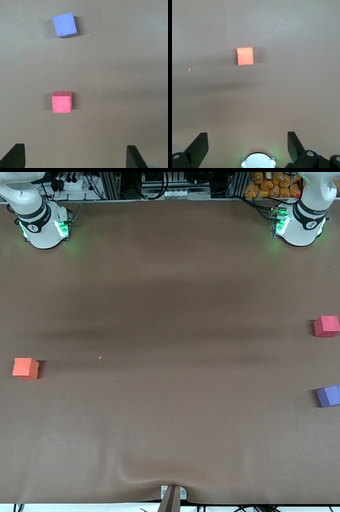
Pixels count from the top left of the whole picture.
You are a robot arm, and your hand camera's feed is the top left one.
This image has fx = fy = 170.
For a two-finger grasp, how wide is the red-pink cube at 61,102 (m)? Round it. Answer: roughly 0.07 m
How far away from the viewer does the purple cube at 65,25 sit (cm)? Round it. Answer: roughly 52 cm
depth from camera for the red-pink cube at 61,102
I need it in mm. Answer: roughly 576 mm
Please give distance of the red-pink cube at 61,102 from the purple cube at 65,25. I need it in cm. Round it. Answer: roughly 24 cm
